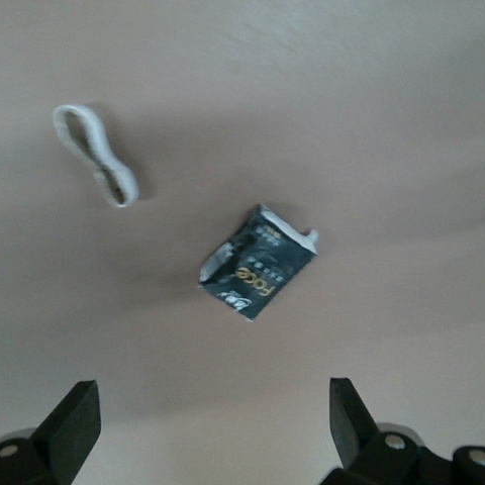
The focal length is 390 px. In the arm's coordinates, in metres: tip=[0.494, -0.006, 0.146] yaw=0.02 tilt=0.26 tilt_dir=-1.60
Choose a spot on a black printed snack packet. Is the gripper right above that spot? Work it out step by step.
Black printed snack packet: at (249, 270)
Spot straight below the gripper: (226, 258)
Error right in the picture: about 0.016 m
Error up in the picture: about -0.008 m
Picture right, in the arm's axes = (cos(yaw), sin(yaw)) = (cos(0.02), sin(0.02)) = (1.000, 0.020)
Picture up, in the arm's axes = (-sin(yaw), cos(yaw)) = (-0.020, 1.000)
Move = error right * picture right + error up * picture up = 0.016 * (1.000, 0.020) + (-0.008) * (-0.020, 1.000) = (0.016, -0.008) m
New position = tip + move = (0.494, -0.006) + (0.016, -0.008) = (0.510, -0.014) m
Length of the move = sqrt(0.016^2 + (-0.008)^2) = 0.018 m
Lined up (within 0.02 m)? 0.018 < 0.02, so yes
